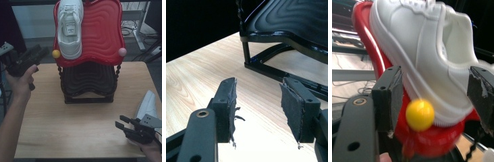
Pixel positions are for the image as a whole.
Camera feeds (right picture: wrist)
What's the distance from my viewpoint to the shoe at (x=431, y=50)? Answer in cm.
About 17.5cm
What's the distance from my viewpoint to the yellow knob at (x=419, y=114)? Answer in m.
About 0.155m
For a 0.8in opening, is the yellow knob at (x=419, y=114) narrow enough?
No
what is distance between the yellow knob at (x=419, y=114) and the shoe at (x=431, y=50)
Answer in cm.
About 7.5cm
